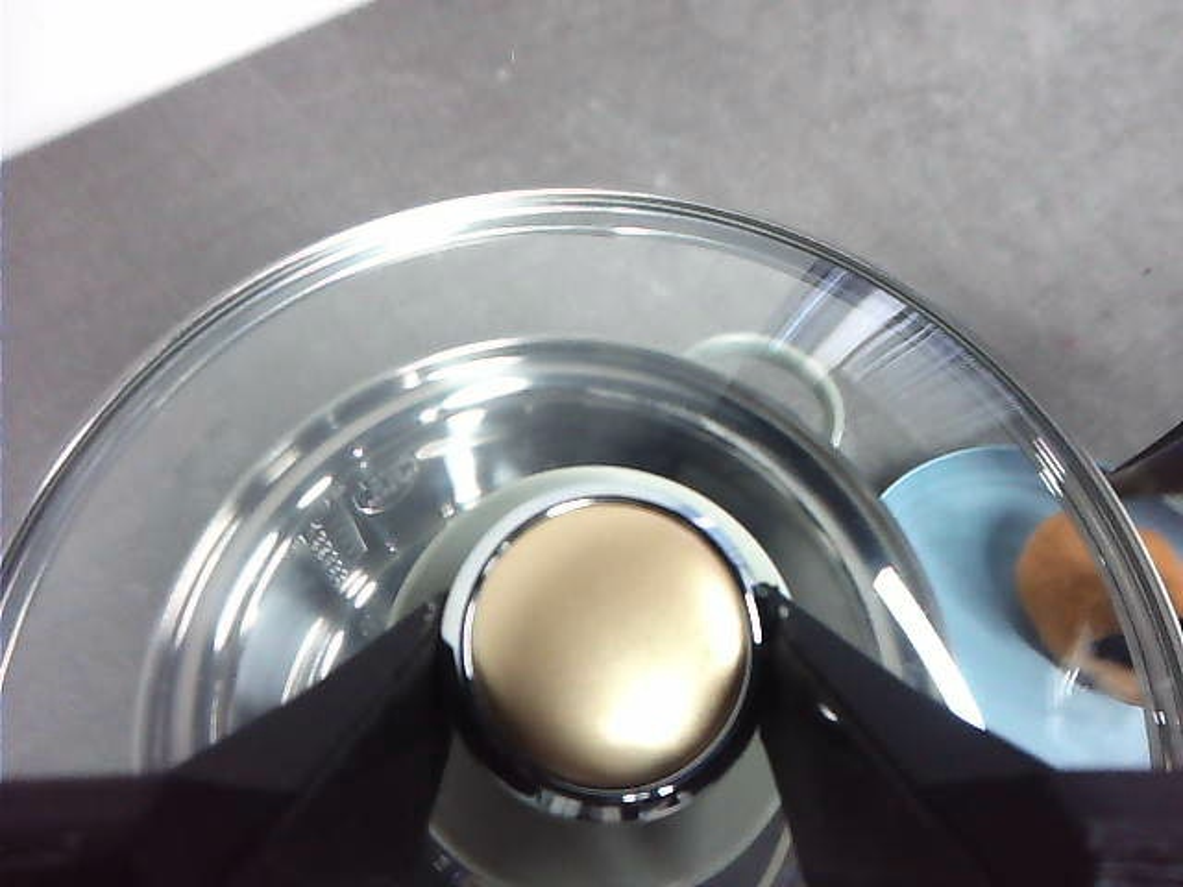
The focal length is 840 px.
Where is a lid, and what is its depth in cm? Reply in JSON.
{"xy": [943, 485], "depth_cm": 43.5}
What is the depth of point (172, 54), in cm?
58.3
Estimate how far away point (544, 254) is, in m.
0.51
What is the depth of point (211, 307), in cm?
18.3
